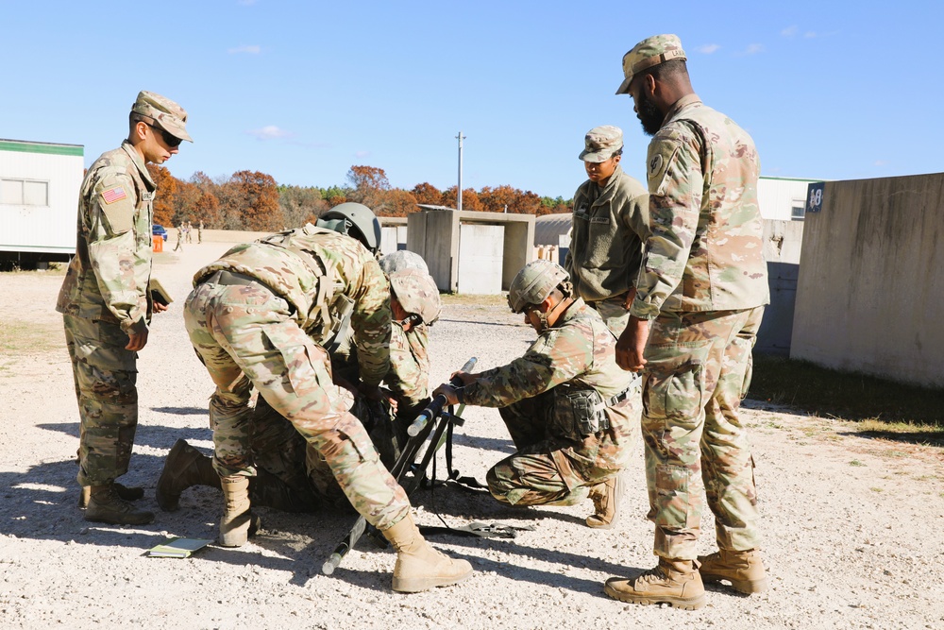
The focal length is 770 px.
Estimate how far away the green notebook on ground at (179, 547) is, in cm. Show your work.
Edges: (148, 555), (210, 540)
True size ≈ 30.2 cm
Size in the image = √((210 − 148)² + (555 − 540)²) = 64 px
Distance = focal length × true size ÷ size in the image = 770 × 30.2 ÷ 64 = 363.3 cm
